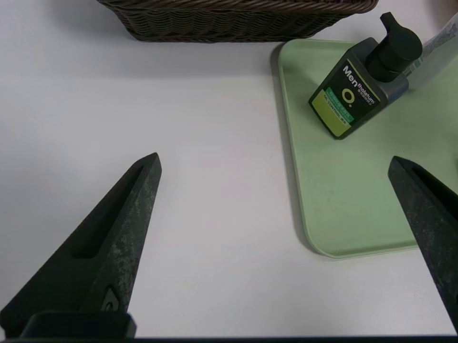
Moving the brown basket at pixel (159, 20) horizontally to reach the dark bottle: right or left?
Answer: right
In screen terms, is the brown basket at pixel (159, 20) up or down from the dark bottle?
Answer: up
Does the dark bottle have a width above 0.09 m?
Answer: no
